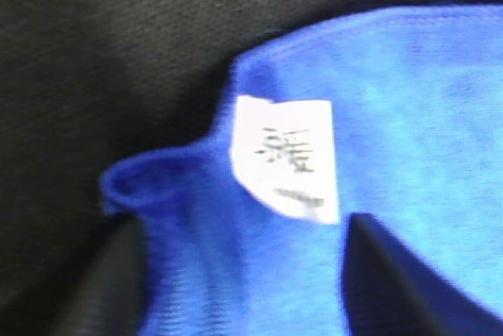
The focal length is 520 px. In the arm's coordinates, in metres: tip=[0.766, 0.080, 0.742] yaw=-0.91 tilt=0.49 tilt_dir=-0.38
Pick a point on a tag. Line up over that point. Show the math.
Tag: at (288, 158)
Spot straight below the gripper: (240, 251)
Gap right in the image ≈ 0.013 m
Gap up in the image ≈ 0.020 m
Image right, in the arm's axes = (cos(yaw), sin(yaw)) = (cos(-0.91), sin(-0.91)) = (0.614, -0.790)
Image up, in the arm's axes = (-sin(yaw), cos(yaw)) = (0.790, 0.614)
Move = gap right × image right + gap up × image up = 0.013 × (0.614, -0.790) + 0.020 × (0.790, 0.614) = (0.024, 0.002) m
Goal = tip + move = (0.766, 0.080) + (0.024, 0.002) = (0.790, 0.082) m
Length of the move = √(0.024² + 0.002²) = 0.024 m
Already lined up (within 0.02 m)? 0.024 ≥ 0.02, so no
